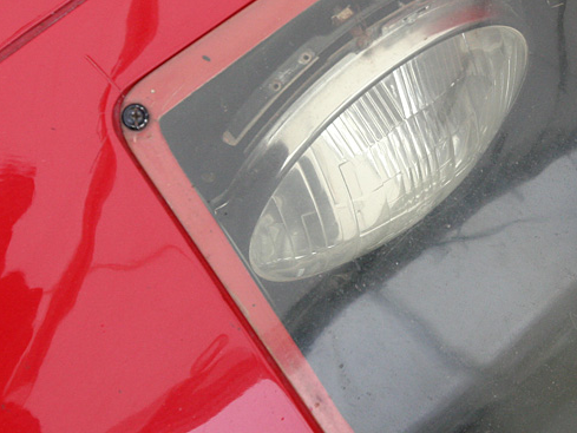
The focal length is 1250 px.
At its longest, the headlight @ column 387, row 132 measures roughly 16.9 centimeters.
